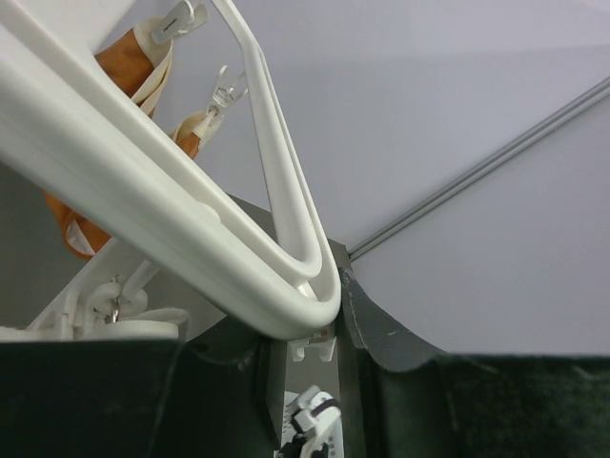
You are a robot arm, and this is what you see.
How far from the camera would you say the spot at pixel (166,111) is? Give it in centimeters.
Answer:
Approx. 68.6 centimeters.
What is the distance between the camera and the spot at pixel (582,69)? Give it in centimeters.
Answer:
Approx. 79.6 centimeters.
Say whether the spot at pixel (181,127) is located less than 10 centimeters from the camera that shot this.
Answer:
No.
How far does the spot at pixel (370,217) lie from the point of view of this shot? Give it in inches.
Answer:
Approx. 42.5 inches.
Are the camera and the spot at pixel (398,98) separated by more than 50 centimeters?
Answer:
Yes.
